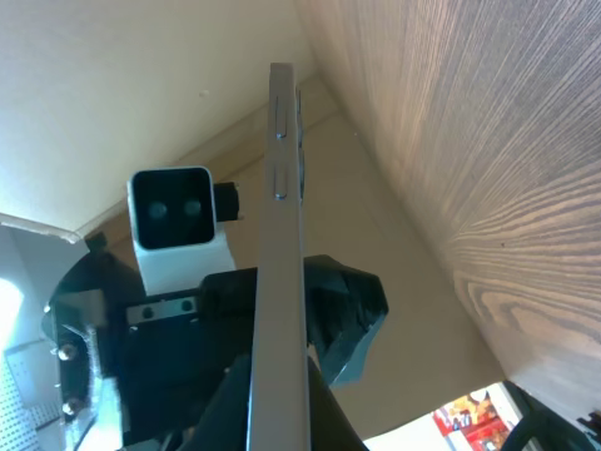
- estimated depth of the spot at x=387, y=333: 34.1 inches
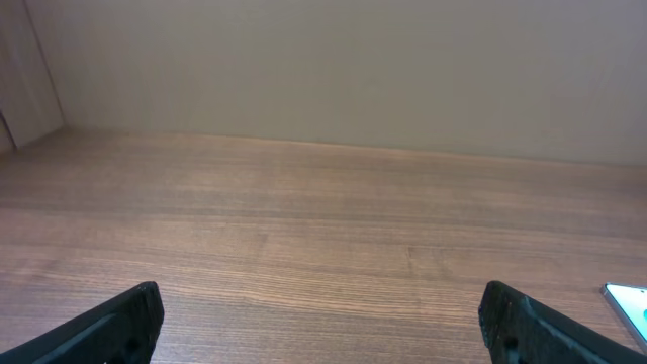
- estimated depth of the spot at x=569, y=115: 22.7 inches
